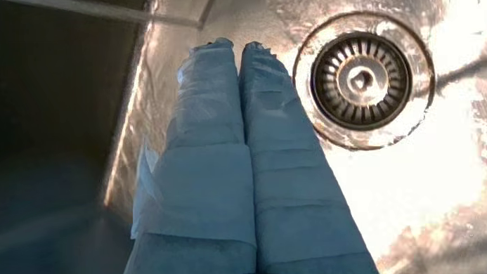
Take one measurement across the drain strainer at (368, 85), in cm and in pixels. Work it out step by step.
True size ≈ 11.7 cm
Endpoints: (334, 18), (396, 141)
Apparent size = √((396 − 334)² + (141 − 18)²) = 138 px
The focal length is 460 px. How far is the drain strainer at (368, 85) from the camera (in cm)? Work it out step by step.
Distance from the camera = focal length × true size ÷ apparent size = 460 × 11.7 ÷ 138 = 39.0 cm
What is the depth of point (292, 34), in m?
0.424
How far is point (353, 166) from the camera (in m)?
0.401
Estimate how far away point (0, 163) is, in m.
0.432
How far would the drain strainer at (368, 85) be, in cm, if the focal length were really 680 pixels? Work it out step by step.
Distance from the camera = focal length × true size ÷ apparent size = 680 × 11.7 ÷ 138 = 57.7 cm
